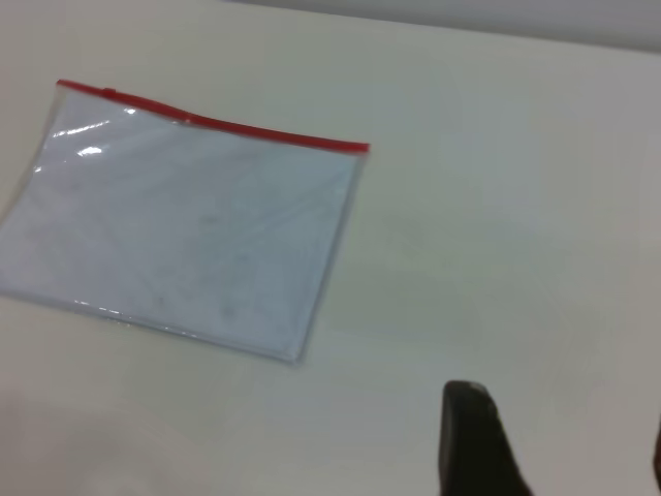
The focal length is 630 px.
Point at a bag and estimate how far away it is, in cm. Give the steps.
Pixel: (187, 228)
Endpoints: (22, 180), (334, 254)
Apparent size = √((334 - 22)² + (254 - 180)²) = 321 px
Real size ≈ 31.4 cm
Distance = focal length × real size / apparent size = 630 × 31.4 / 321 = 61.6 cm
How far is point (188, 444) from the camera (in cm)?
47.9
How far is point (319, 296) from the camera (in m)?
0.537
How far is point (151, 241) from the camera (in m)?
0.574
